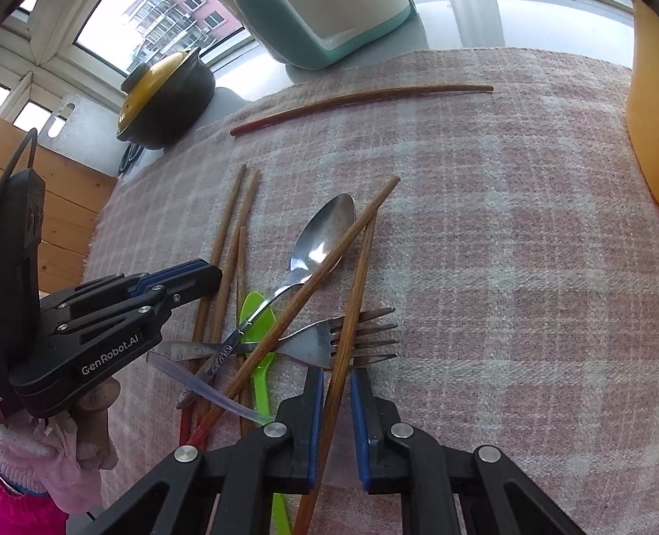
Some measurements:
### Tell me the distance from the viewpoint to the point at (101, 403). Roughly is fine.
I'd estimate 11 cm.

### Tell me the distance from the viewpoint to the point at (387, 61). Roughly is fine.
I'd estimate 19 cm.

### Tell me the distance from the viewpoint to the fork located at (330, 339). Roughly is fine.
I'd estimate 13 cm.

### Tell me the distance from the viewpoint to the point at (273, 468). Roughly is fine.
I'd estimate 6 cm.

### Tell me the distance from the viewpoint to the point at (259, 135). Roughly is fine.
I'd estimate 22 cm.

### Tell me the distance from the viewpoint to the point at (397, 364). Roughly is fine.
I'd estimate 12 cm.

